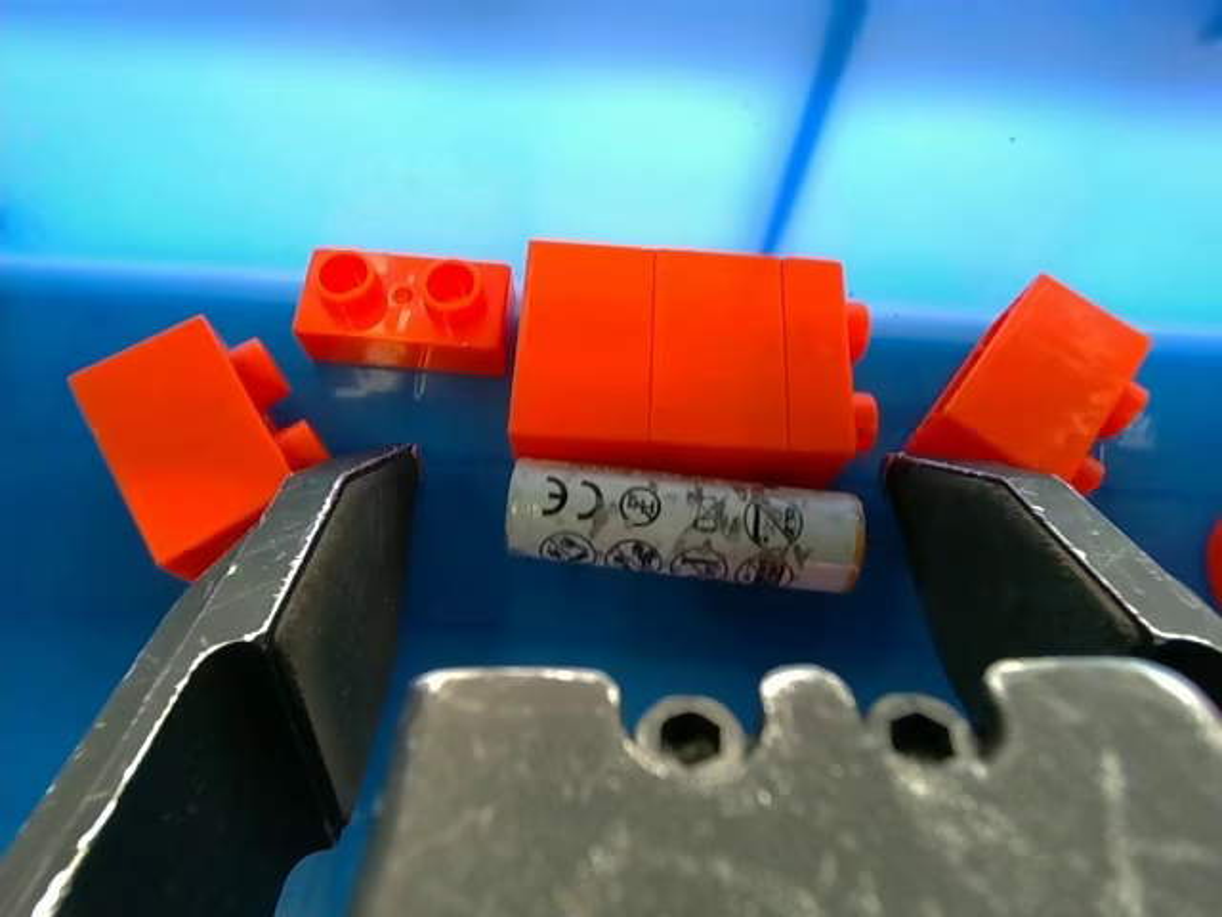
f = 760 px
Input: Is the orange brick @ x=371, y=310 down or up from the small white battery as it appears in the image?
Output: up
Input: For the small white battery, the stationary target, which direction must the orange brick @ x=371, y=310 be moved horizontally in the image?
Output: right
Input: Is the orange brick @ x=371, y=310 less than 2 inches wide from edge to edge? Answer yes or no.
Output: Yes
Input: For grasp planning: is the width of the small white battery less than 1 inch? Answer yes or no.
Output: Yes
